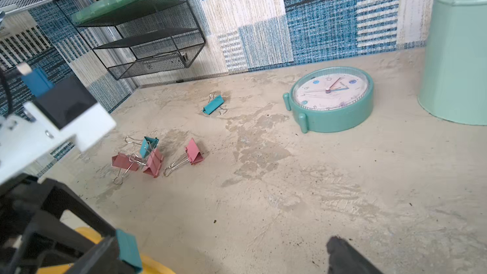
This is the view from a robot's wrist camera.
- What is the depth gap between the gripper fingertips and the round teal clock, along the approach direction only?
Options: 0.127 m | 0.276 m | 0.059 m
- 0.276 m
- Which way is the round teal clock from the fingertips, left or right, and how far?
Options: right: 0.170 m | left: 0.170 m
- right: 0.170 m
